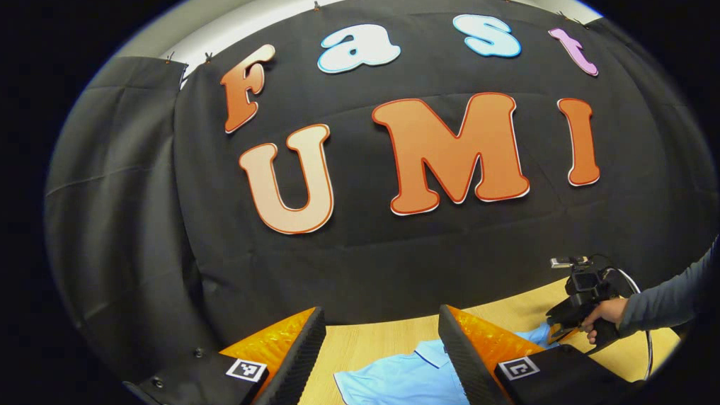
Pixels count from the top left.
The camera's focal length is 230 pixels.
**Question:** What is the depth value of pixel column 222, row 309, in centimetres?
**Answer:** 63.0 centimetres

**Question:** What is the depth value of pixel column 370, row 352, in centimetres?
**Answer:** 49.6 centimetres

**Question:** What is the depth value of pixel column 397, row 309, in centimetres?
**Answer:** 61.4 centimetres

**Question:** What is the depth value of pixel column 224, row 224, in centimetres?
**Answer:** 70.2 centimetres

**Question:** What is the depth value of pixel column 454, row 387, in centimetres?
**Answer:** 28.7 centimetres

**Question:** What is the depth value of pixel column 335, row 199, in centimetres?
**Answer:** 60.4 centimetres

